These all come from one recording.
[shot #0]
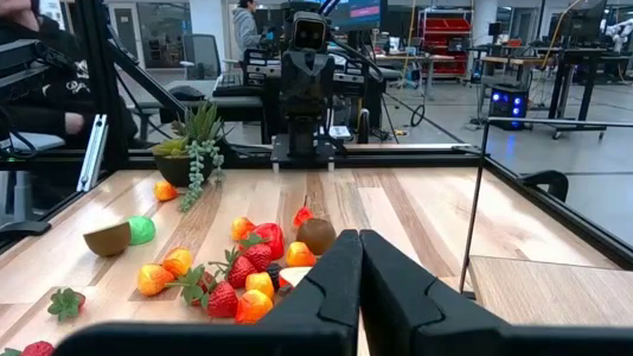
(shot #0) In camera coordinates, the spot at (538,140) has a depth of 459 cm.
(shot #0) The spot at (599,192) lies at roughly 315 cm from the camera.
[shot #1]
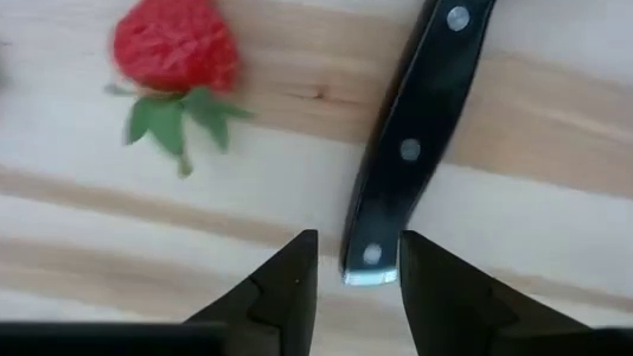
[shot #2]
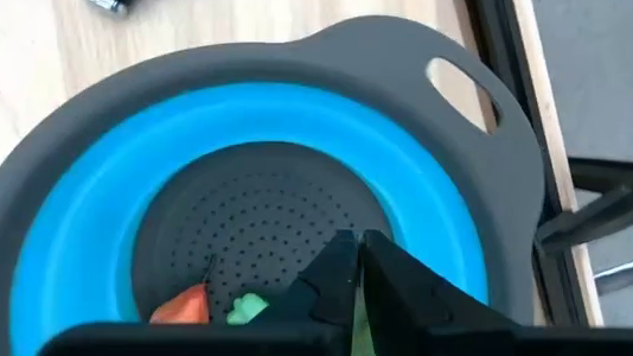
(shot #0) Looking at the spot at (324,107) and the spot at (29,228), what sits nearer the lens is the spot at (29,228).
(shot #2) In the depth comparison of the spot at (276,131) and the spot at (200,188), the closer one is the spot at (276,131).
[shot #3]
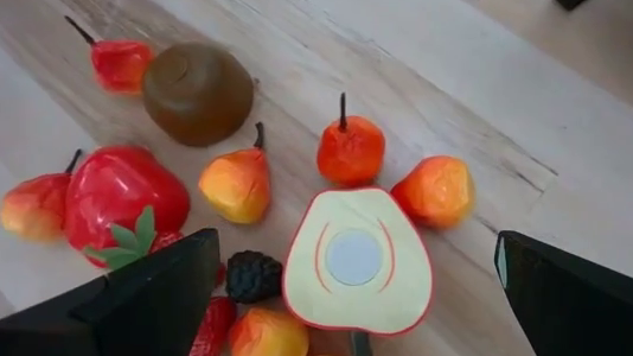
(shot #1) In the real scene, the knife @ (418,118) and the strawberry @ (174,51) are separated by 7 cm, point to point.
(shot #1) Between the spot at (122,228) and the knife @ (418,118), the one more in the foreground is the knife @ (418,118).
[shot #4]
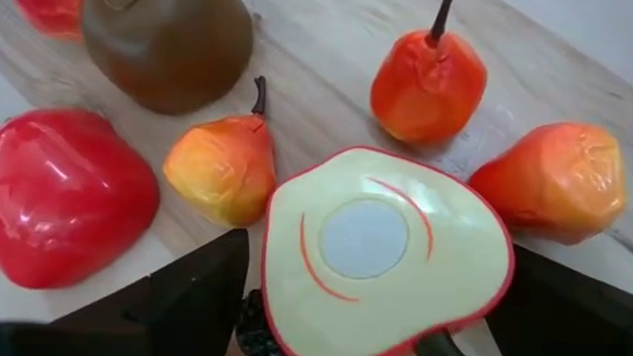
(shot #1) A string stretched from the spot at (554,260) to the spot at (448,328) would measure 9 cm.
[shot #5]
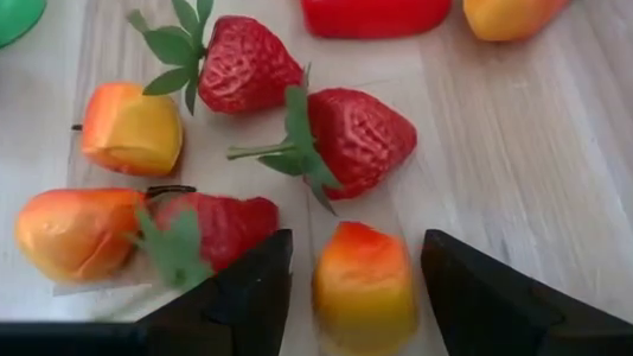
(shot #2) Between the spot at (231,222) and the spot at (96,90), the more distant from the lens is the spot at (231,222).
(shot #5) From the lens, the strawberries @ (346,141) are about 10 cm away.
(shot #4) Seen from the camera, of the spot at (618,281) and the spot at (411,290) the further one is the spot at (618,281).
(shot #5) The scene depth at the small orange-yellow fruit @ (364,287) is 9 cm.
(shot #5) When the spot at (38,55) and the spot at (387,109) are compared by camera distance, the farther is the spot at (38,55).
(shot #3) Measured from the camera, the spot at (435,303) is 16 cm away.
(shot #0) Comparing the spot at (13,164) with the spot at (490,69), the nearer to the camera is the spot at (13,164).
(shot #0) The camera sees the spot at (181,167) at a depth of 64 cm.
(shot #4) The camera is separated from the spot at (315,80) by 13 cm.
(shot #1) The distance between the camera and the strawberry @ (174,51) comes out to 10 cm.
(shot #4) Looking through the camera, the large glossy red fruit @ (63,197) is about 12 cm away.
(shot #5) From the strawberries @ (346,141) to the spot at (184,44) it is 6 cm.
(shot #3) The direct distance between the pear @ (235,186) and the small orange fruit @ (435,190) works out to 8 cm.
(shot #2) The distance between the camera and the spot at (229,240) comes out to 21 cm.
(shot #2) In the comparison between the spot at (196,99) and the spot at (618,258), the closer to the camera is the spot at (196,99).
